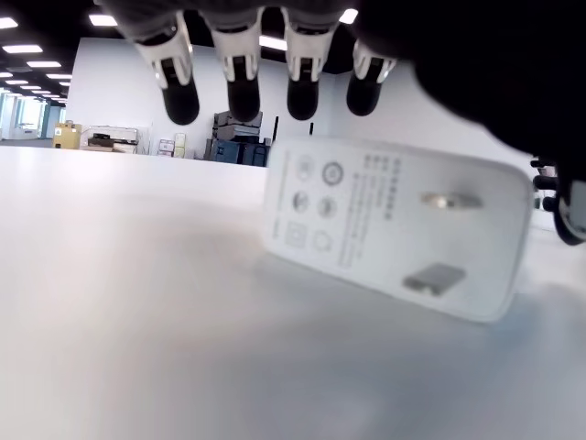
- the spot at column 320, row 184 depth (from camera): 72 mm
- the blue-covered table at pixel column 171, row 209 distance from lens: Not visible
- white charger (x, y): column 394, row 225
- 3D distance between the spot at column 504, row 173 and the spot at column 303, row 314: 37 mm
